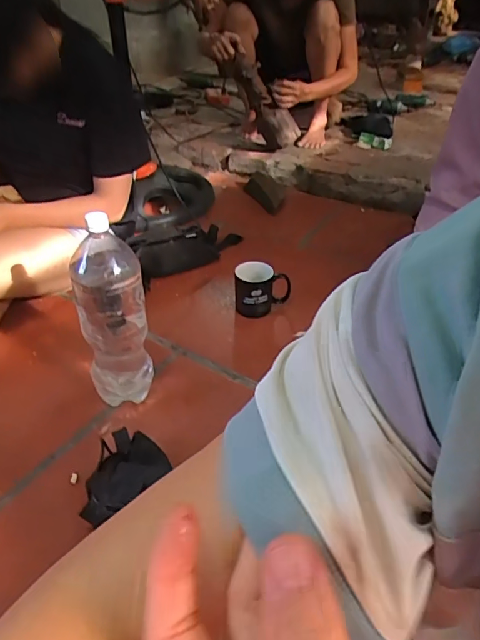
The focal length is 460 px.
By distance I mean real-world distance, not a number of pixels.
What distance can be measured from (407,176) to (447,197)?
55.5 centimetres

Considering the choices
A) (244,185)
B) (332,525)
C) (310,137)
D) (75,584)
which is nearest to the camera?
(332,525)

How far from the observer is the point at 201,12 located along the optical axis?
8.160 feet

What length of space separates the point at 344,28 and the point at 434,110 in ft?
2.45

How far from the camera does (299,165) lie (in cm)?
149.7

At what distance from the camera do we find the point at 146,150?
1021mm

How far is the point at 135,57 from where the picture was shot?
243.2 centimetres

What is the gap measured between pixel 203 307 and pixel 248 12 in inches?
41.41

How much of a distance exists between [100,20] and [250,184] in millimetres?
960

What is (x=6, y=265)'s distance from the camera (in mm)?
856

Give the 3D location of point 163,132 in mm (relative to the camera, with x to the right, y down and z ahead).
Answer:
(-263, -644, 1592)

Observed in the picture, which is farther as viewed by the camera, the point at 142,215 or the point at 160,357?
the point at 142,215

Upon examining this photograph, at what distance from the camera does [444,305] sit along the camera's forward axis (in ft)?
0.51

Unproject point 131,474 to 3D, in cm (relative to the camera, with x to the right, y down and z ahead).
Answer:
(-13.7, 19.4, 58.3)

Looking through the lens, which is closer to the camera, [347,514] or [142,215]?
[347,514]

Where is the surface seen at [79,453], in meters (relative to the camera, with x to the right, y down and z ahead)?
(-0.245, 0.203, 0.704)

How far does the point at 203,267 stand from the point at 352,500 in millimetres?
1005

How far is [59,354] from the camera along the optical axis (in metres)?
0.89

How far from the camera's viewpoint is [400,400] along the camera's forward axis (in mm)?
156

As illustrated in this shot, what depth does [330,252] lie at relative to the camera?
4.034 feet

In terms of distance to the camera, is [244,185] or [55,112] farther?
[244,185]

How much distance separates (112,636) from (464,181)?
0.86m

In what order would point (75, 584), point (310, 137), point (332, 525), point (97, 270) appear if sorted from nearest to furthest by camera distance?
1. point (332, 525)
2. point (75, 584)
3. point (97, 270)
4. point (310, 137)
